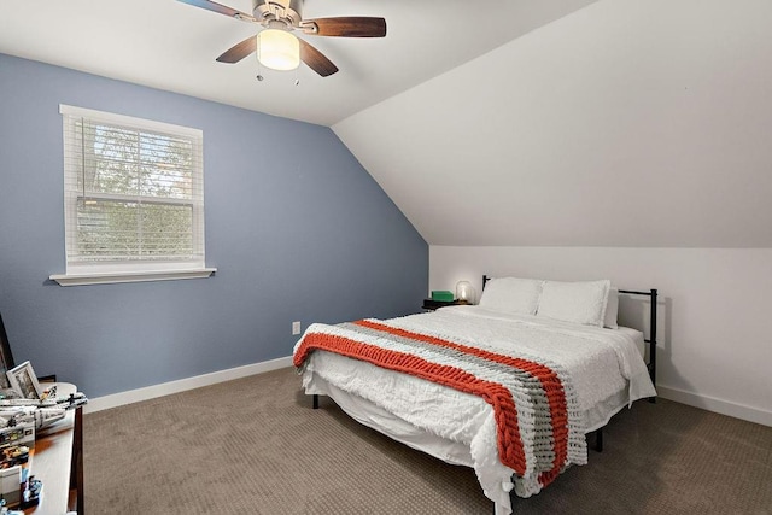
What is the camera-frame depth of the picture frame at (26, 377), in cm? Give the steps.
Edge pixels: (21, 363), (37, 399)
Real size across the line of sight: about 18.0 cm
Size in pixels = sqrt((37 - 21)^2 + (399 - 363)^2) = 39 px
Focal length: about 400 px
Depth = focal length * real size / size in pixels = 400 * 18.0 / 39 = 184.6 cm
